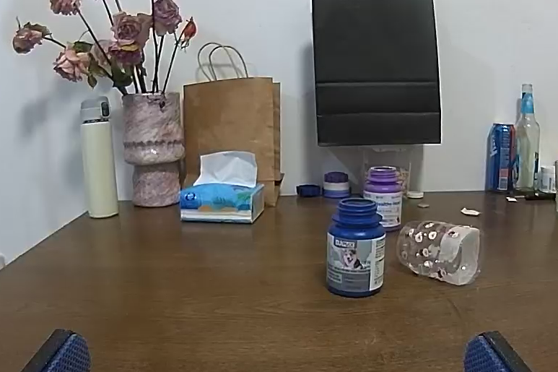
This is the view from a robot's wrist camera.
Is it correct to say that the purple jar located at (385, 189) sits farther from the camera than the blue bottle located at (356, 238)? yes
Which vertical edge of the picture, right or left, is furthest from the purple jar? left
At a constant speed, which of the blue bottle located at (356, 238) or the purple jar would the camera reach later if heading straight for it? the purple jar
